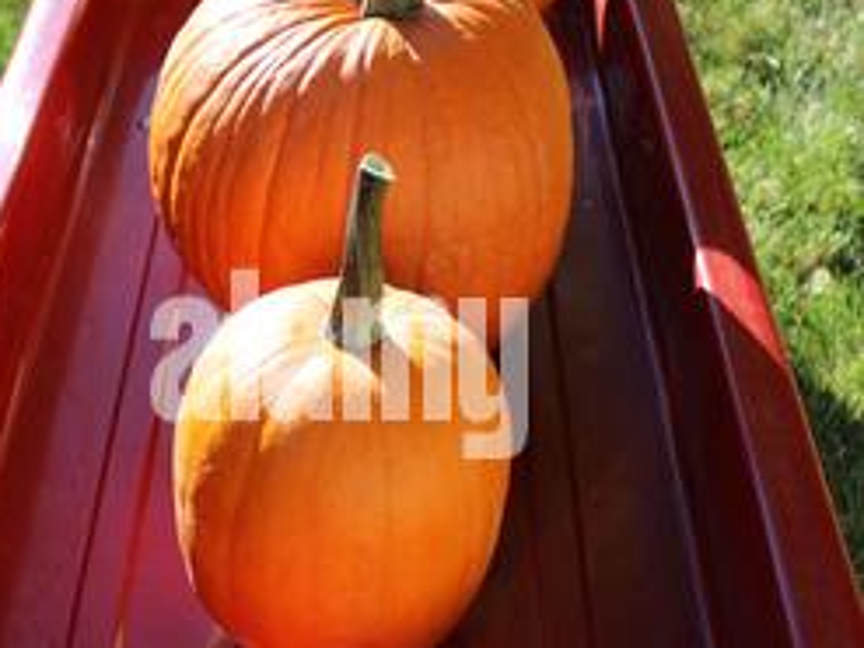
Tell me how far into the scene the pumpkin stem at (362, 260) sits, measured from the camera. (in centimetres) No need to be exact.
The depth is 120 cm.

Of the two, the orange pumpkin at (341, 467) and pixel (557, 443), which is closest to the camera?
The orange pumpkin at (341, 467), it seems.

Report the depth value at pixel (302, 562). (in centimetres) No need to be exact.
Pixel (302, 562) sits about 121 cm away.

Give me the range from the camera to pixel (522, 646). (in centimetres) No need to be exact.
Roughly 134 cm from the viewpoint.

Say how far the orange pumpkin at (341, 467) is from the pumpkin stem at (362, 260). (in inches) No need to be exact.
Approximately 4 in.

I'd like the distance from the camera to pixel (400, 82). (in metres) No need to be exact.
Somewhere near 1.33 m.

